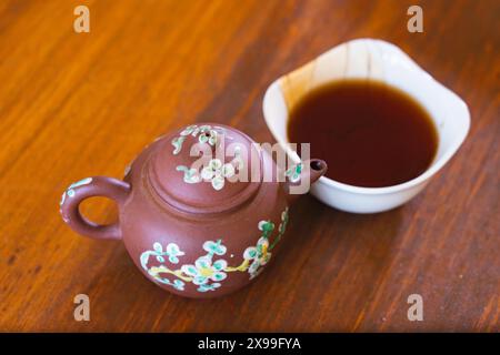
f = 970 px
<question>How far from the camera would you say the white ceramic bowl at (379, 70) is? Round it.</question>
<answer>63 centimetres, roughly.</answer>
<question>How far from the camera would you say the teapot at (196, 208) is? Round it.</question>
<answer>51 centimetres, roughly.</answer>
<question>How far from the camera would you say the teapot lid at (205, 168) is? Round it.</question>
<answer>51 centimetres, roughly.</answer>
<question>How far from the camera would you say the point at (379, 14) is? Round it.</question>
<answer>71 centimetres, roughly.</answer>
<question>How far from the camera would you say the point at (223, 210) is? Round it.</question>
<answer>52 centimetres, roughly.</answer>
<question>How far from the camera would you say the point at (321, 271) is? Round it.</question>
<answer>59 centimetres, roughly.</answer>
